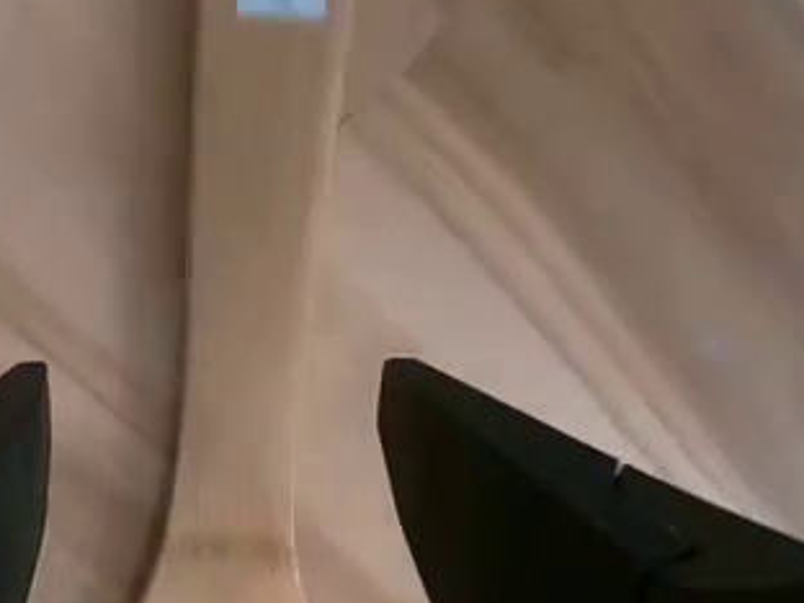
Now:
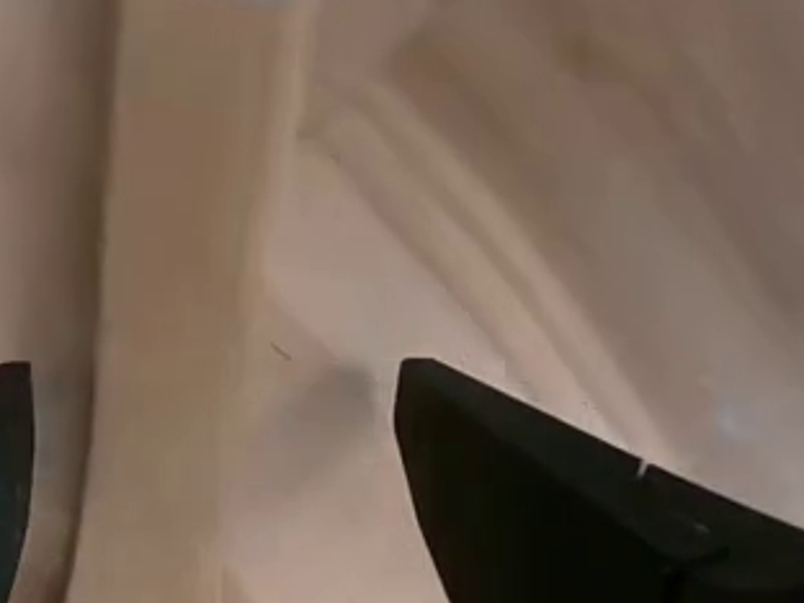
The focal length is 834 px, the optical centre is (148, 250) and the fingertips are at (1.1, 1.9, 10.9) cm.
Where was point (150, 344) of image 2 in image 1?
[227, 311]
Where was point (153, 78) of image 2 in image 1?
[226, 92]
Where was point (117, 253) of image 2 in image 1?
[203, 234]
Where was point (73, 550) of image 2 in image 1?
[171, 485]
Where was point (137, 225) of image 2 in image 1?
[218, 210]
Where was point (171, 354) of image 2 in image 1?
[250, 313]
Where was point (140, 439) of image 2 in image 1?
[227, 384]
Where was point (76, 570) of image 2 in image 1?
[174, 501]
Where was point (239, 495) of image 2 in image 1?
[306, 433]
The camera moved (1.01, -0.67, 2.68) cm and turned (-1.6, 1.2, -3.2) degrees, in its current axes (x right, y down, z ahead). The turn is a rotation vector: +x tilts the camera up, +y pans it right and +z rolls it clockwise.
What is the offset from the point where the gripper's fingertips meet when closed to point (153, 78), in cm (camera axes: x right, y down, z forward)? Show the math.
In image 1: (226, 92)
Lens distortion: small
Corrected for the turn = (226, 92) rotated by (1.6, -1.2, 3.2) degrees = (218, 72)
Parallax in x = 218 - 153 = 65 px
Pixels from centre = 218 - 148 = 70 px
Depth = (focal length * move right - pixels from centre * move ahead) / parallax = (834 * 1.01 - 70 * 2.68) / 65 = (842.34 - 187.6) / 65 = 654.74 / 65 = 10.1 cm
Right of the camera = (x - centre x) * depth / focal length = (153 - 148) * 10.1 / 834 = 0.1 cm
Down from the camera = (y - centre y) * depth / focal length = (78 - 250) * 10.1 / 834 = -2.1 cm
Offset = (right, down, depth) - fingertips = (0.1, -2.1, 10.1) - (1.1, 1.9, 10.9) = (-1.0, -4.0, -0.8) cm
If I closed now, would that point be between the fingertips? no
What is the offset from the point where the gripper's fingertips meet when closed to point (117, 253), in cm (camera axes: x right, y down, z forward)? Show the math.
In image 1: (203, 234)
Lens distortion: small
Corrected for the turn = (203, 234) rotated by (1.6, -1.2, 3.2) degrees = (187, 213)
Parallax in x = 187 - 117 = 70 px
Pixels from centre = 187 - 148 = 39 px
Depth = (focal length * move right - pixels from centre * move ahead) / parallax = (834 * 1.01 - 39 * 2.68) / 70 = (842.34 - 104.52) / 70 = 737.82 / 70 = 10.5 cm
Right of the camera = (x - centre x) * depth / focal length = (117 - 148) * 10.5 / 834 = -0.4 cm
Down from the camera = (y - centre y) * depth / focal length = (253 - 250) * 10.5 / 834 = 0.0 cm
Offset = (right, down, depth) - fingertips = (-0.4, 0.0, 10.5) - (1.1, 1.9, 10.9) = (-1.5, -1.9, -0.4) cm
If I closed now, would that point be between the fingertips? no
